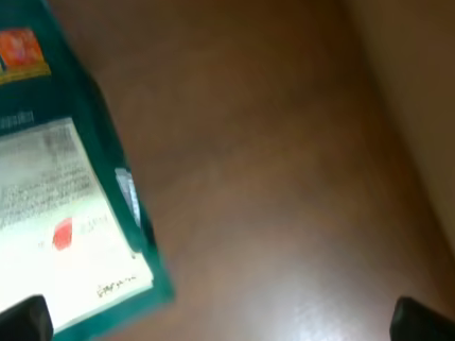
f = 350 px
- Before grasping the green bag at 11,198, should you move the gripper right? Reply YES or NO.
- NO.
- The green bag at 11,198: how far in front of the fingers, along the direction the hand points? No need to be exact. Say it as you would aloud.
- Four inches.
